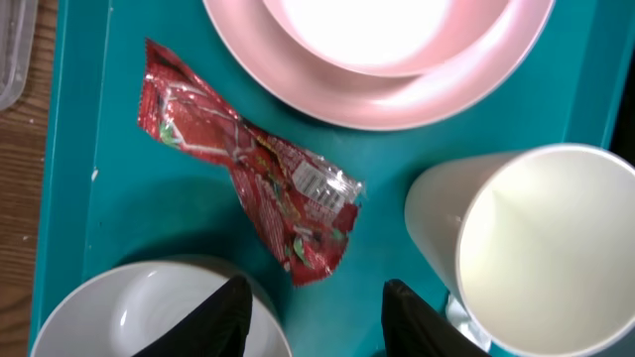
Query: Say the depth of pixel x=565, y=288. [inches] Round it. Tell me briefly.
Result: In camera coordinates, pixel x=565, y=288 has a depth of 5 in.
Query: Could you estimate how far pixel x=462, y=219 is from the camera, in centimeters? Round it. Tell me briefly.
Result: The distance between the lens and pixel x=462, y=219 is 11 cm.
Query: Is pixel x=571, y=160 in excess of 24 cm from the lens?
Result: no
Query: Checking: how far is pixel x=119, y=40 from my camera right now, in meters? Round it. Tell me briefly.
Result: From the viewpoint of this photo, pixel x=119, y=40 is 0.18 m away.
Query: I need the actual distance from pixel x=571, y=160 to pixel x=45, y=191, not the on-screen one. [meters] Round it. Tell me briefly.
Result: The vector from pixel x=571, y=160 to pixel x=45, y=191 has a length of 0.24 m.
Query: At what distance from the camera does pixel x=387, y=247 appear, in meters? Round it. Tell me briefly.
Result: The camera is separated from pixel x=387, y=247 by 0.19 m.
